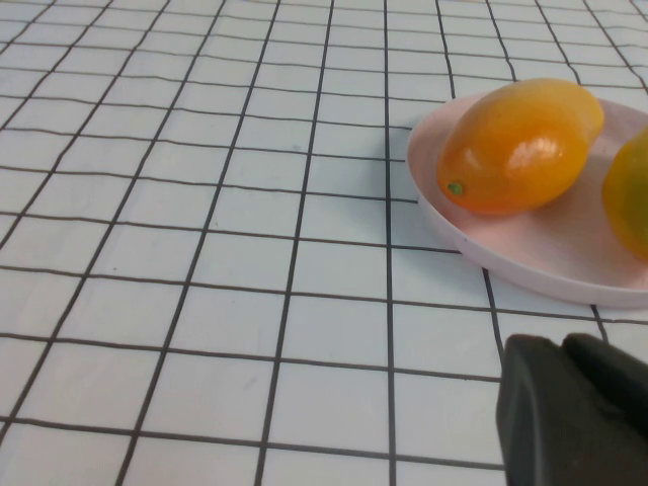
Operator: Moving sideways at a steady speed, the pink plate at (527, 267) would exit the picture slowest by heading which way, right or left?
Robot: Left.
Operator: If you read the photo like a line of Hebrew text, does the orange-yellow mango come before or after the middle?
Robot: Before.
